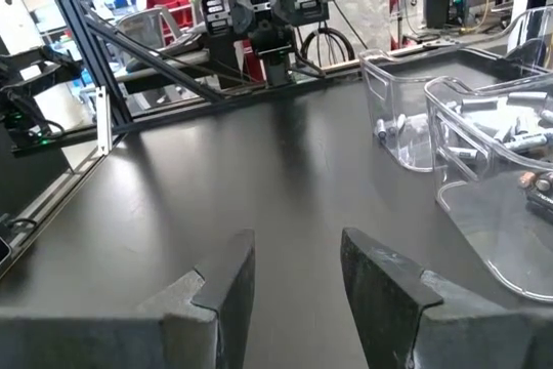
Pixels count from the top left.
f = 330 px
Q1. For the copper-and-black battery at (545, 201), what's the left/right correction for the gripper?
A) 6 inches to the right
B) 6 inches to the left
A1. A

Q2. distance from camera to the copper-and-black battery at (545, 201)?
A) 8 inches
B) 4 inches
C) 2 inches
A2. A

